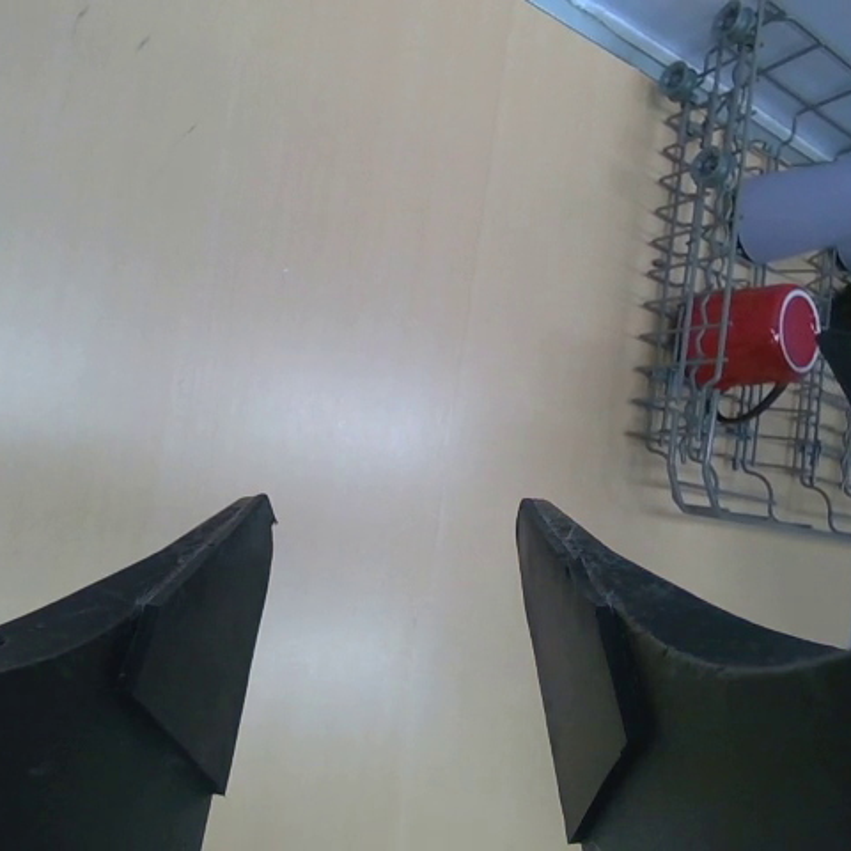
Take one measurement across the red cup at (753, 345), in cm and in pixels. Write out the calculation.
True span ≈ 8.1 cm
Opposite edges: (748, 289), (757, 384)
Apparent span = sqrt((757 - 748)^2 + (384 - 289)^2) = 95 px
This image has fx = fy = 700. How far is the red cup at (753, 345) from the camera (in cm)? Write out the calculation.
Depth = focal length * true span / apparent span = 700 * 8.1 / 95 = 59.7 cm
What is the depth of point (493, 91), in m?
0.534
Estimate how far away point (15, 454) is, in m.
0.376
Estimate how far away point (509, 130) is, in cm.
54.1
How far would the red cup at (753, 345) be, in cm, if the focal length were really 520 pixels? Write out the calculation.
Depth = focal length * true span / apparent span = 520 * 8.1 / 95 = 44.3 cm
